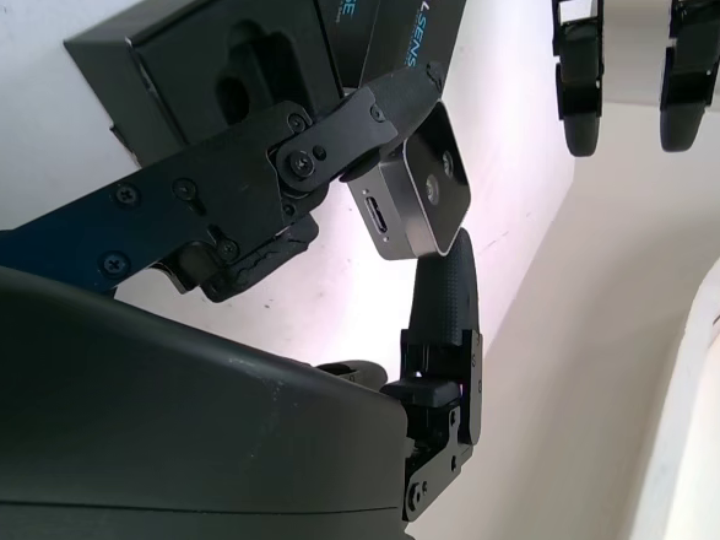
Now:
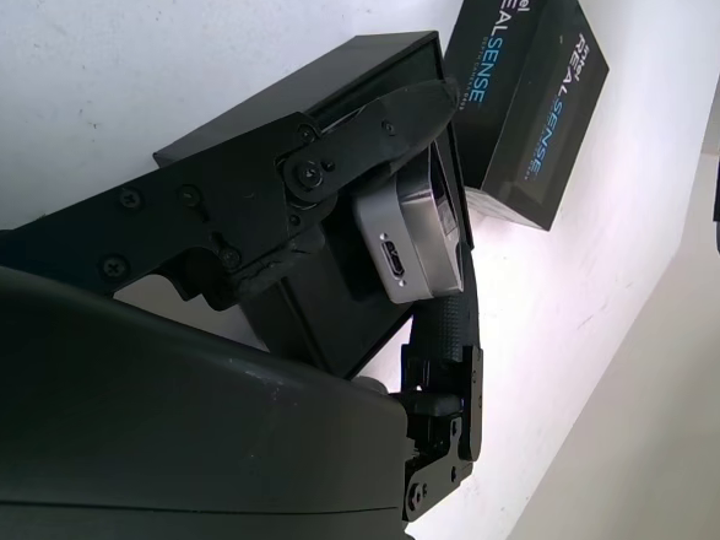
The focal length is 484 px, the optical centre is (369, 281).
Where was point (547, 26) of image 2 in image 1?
out of view
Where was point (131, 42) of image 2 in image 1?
out of view
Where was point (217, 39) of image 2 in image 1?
out of view
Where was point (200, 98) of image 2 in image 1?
out of view
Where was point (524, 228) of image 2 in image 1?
hidden
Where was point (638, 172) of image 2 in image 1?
[520, 64]
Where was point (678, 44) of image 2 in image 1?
out of view
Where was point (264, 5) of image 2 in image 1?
out of view
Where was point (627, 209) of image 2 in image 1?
[513, 99]
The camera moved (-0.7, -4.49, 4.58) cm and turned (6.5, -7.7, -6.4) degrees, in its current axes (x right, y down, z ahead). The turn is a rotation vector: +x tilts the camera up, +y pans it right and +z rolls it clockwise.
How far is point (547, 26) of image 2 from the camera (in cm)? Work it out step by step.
Same point in image 1: out of view, so can't triangulate
Estimated depth: about 18.0 cm
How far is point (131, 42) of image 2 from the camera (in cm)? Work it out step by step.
Same point in image 1: out of view, so can't triangulate
Estimated depth: about 11.4 cm
